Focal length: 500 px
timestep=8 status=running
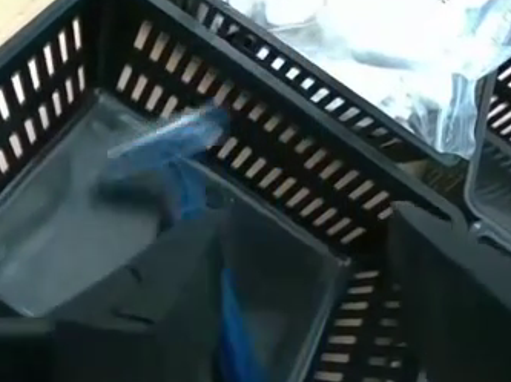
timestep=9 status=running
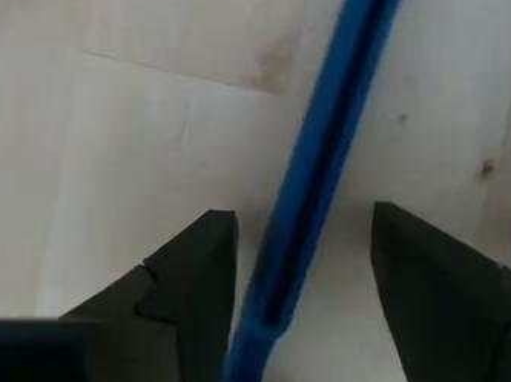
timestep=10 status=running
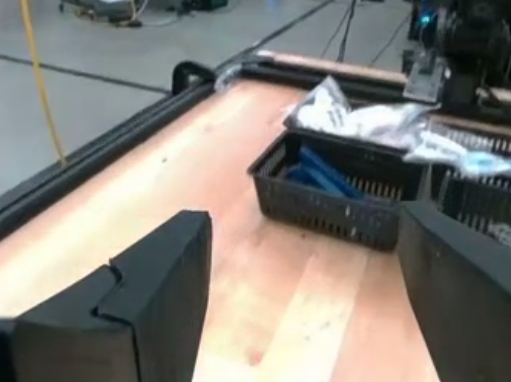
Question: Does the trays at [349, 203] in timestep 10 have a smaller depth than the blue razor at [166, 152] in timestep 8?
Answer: No

